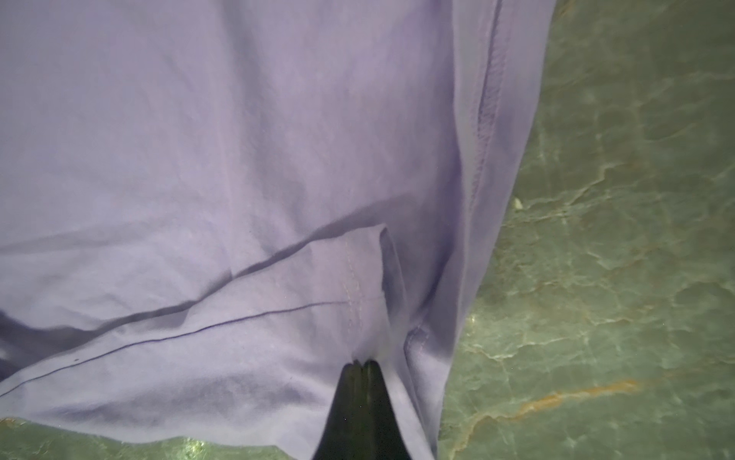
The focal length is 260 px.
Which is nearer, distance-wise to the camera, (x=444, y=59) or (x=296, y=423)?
(x=444, y=59)

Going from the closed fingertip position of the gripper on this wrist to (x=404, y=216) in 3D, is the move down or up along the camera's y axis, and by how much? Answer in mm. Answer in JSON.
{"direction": "up", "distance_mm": 56}

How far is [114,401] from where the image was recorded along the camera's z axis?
154mm

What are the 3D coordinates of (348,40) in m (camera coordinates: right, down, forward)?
(-0.005, -0.072, 0.106)

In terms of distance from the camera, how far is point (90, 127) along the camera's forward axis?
0.125 m

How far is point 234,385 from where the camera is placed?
0.460 feet

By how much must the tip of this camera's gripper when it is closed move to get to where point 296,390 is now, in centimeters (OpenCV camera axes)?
(-3.4, 2.8, 4.0)

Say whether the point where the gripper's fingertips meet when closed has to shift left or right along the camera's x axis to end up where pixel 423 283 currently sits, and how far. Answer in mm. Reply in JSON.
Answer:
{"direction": "right", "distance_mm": 30}

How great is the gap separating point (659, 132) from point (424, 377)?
140mm

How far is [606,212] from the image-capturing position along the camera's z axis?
0.361ft

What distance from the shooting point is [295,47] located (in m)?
0.108

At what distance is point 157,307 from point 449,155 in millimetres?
165

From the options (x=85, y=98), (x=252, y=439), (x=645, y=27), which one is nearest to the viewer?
(x=645, y=27)

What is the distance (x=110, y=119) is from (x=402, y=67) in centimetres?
13.9

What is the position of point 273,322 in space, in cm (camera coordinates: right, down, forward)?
(-4.3, 4.3, 12.7)

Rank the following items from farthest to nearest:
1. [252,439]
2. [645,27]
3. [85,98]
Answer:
1. [252,439]
2. [85,98]
3. [645,27]

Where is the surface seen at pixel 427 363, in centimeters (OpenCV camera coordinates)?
(3.4, 6.2, 12.8)

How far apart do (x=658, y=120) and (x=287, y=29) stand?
0.154 m

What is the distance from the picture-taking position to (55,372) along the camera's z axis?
15.2 centimetres

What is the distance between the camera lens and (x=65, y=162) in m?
0.129

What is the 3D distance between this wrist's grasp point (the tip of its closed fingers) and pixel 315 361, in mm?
44

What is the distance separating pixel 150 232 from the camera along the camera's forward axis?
0.130m

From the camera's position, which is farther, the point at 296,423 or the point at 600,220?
the point at 296,423

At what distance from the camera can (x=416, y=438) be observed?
0.447 feet

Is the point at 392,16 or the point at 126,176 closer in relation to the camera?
the point at 392,16

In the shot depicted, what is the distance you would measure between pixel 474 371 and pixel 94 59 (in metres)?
0.230

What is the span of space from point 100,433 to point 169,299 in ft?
0.355
